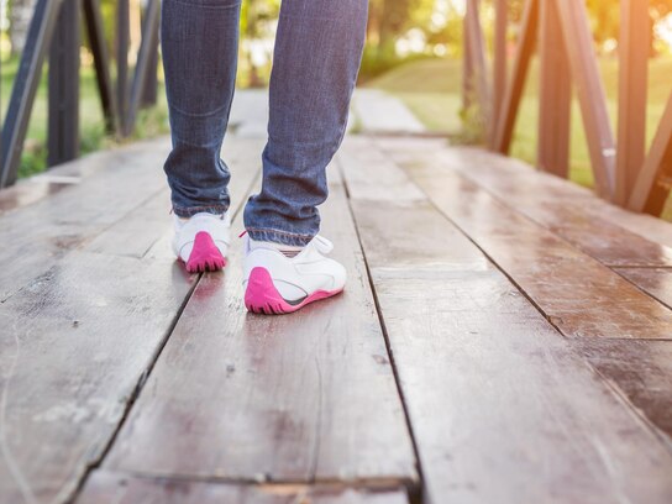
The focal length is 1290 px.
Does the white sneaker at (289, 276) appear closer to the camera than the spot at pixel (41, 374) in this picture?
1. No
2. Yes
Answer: 1
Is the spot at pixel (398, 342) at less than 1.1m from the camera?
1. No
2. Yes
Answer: 1
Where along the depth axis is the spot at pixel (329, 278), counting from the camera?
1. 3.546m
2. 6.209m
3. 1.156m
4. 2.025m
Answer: 4
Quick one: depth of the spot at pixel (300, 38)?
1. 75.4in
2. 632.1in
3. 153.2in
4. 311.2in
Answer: 1
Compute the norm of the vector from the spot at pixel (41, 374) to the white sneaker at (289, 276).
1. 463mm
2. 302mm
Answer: 1
